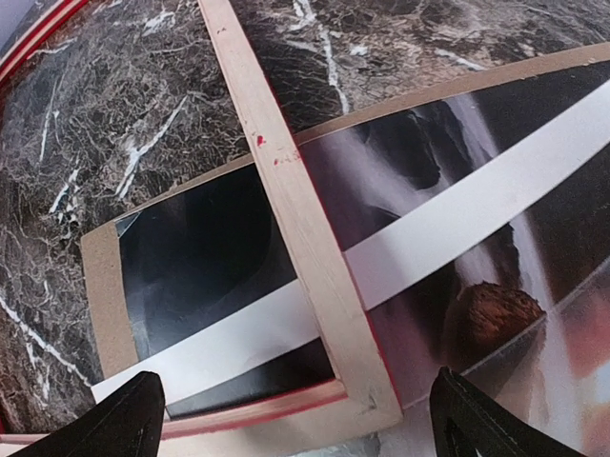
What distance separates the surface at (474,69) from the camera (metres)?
0.134 m

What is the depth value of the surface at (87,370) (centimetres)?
15.4 cm

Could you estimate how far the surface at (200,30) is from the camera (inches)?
7.2 in

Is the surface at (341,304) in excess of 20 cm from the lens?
no

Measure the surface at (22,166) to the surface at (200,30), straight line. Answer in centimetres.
19.2 cm

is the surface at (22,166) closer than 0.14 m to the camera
no

